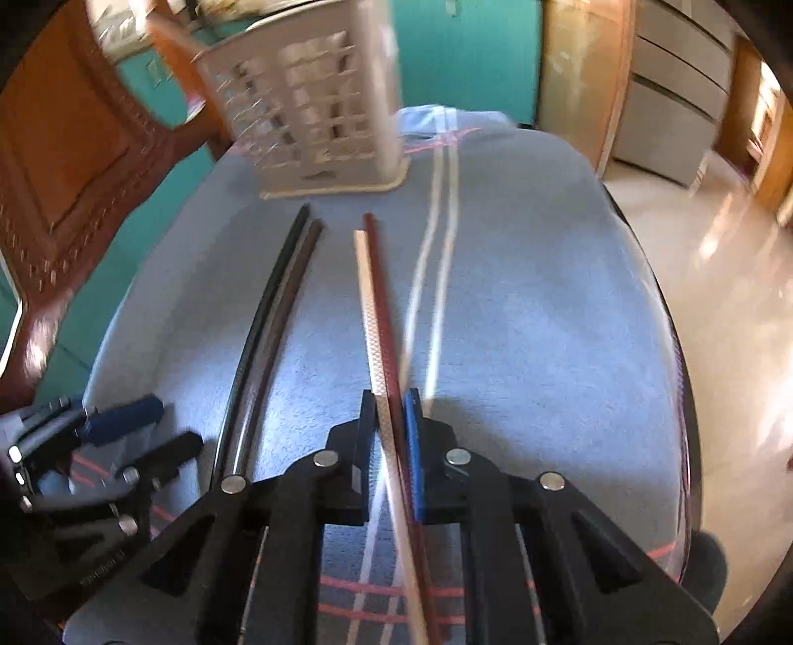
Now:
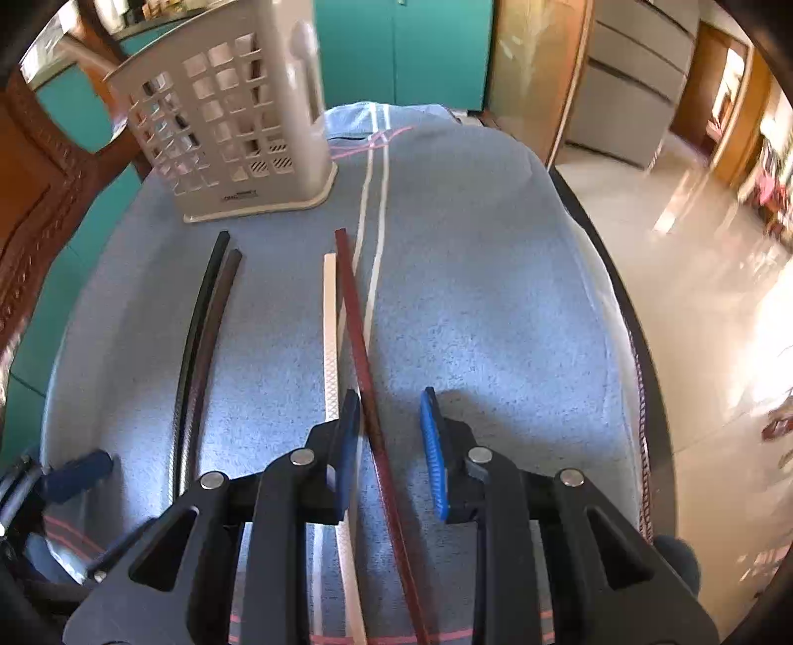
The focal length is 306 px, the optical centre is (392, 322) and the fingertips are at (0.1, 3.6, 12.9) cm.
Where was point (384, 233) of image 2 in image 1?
[453, 217]
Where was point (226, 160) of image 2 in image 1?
[310, 141]
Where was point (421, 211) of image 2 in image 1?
[486, 200]
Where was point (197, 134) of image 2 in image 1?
[284, 116]
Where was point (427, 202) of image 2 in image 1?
[492, 192]
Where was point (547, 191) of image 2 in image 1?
[595, 191]
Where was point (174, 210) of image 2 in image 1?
[253, 184]
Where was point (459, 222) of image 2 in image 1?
[520, 210]
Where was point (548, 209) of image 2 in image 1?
[596, 206]
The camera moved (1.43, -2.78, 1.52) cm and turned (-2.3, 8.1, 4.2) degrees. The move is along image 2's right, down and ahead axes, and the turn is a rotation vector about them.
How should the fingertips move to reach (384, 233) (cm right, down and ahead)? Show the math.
In image 1: (453, 217)
Lens distortion: too large to triangulate
Estimated depth ≈ 17.9 cm
Right of the camera = (x - centre x) × depth / focal length = (384 - 392) × 17.9 / 306 = -0.5 cm
Down from the camera = (y - centre y) × depth / focal length = (233 - 322) × 17.9 / 306 = -5.2 cm
Offset = (right, down, depth) - fingertips = (-0.5, -5.2, 17.9) - (0.1, 3.6, 12.9) = (-0.6, -8.8, 5.0) cm
Between the fingers? no
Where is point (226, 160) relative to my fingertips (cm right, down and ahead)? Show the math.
In image 1: (310, 141)
Lens distortion: too large to triangulate
Estimated depth ≈ 16.4 cm
Right of the camera ≈ -11.3 cm
Down from the camera ≈ -11.0 cm
Offset = (right, down, depth) - fingertips = (-11.3, -11.0, 16.4) - (0.1, 3.6, 12.9) = (-11.4, -14.6, 3.5) cm
Between the fingers? no
